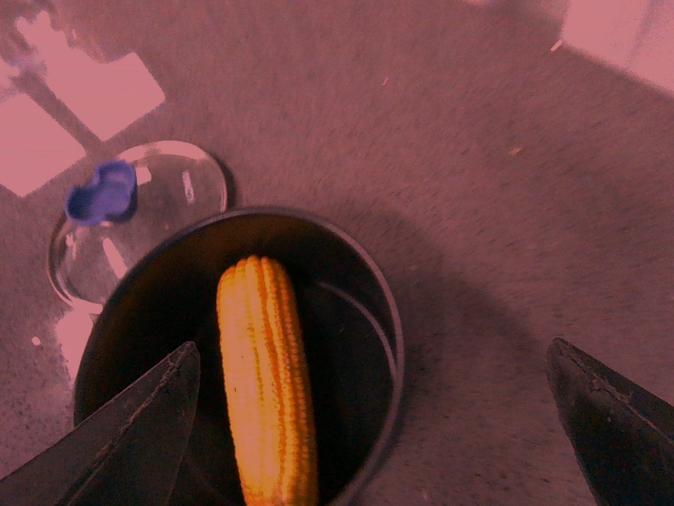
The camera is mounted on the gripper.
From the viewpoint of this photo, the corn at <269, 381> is 23.4 cm away.
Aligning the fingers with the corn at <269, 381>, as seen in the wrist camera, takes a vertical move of 10.7 cm down.
